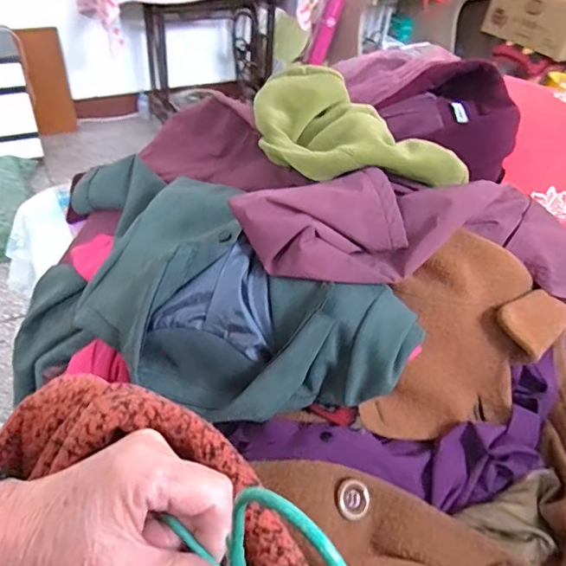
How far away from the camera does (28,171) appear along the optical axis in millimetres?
2218

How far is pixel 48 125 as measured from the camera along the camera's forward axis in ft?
8.294

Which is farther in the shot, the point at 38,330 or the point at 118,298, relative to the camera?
the point at 38,330

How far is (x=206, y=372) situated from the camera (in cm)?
59.6

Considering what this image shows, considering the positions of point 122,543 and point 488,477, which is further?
point 488,477

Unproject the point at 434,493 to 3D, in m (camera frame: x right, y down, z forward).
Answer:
(0.182, 0.252, 0.610)

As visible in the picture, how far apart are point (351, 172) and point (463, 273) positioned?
192 millimetres

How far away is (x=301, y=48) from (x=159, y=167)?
6.391 feet

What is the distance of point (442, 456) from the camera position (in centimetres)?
62.8

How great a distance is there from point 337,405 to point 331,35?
250.1cm

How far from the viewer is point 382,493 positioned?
55.9 cm

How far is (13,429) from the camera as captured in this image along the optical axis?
1.145ft

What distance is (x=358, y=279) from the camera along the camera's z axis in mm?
583

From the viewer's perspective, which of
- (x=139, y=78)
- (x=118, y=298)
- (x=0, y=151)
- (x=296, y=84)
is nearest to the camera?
(x=118, y=298)

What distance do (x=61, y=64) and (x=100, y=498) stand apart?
2.693m

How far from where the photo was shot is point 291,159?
2.058 ft

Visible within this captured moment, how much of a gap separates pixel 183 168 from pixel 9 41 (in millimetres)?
1786

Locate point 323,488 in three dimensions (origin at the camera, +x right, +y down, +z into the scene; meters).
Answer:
(0.043, 0.218, 0.540)

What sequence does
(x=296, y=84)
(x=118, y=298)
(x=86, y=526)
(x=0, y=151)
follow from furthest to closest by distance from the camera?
1. (x=0, y=151)
2. (x=296, y=84)
3. (x=118, y=298)
4. (x=86, y=526)

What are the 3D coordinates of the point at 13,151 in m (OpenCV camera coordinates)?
(-1.158, -0.567, 2.189)

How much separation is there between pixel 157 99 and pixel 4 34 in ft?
2.225

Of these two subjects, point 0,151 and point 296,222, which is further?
point 0,151

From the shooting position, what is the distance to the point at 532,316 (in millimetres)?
672
